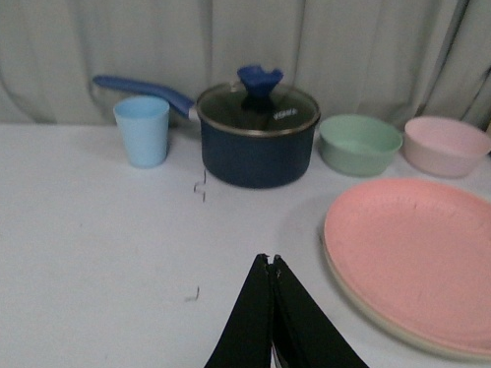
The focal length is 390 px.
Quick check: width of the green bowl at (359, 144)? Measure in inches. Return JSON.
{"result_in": 4.4}
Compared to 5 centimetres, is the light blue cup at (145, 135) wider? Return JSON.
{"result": true}
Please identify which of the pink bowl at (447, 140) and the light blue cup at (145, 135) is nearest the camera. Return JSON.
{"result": "light blue cup"}
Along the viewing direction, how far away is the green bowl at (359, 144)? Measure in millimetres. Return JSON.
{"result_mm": 622}
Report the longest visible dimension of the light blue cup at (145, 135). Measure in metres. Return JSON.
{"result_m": 0.103}
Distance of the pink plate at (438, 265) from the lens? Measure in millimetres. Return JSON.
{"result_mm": 414}
